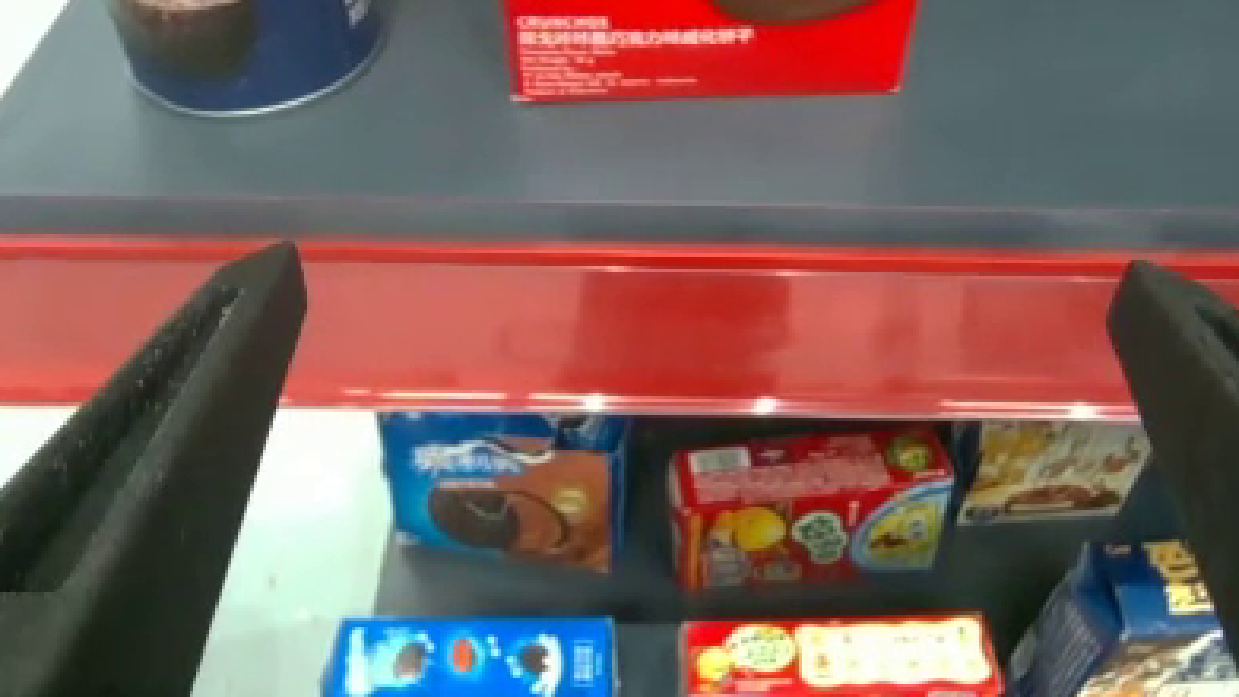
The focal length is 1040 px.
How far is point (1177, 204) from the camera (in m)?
0.230
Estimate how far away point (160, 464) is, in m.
0.092
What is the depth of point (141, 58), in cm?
25.0
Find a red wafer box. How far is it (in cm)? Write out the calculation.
Pixel: (819, 689)
Edge pixels: (690, 693), (1000, 685)
Size in pixels = √((1000 - 690)² + (693 - 685)²) = 310 px
Physical size ≈ 14.7 cm
Distance = focal length × physical size / size in pixels = 1040 × 14.7 / 310 = 49.3 cm
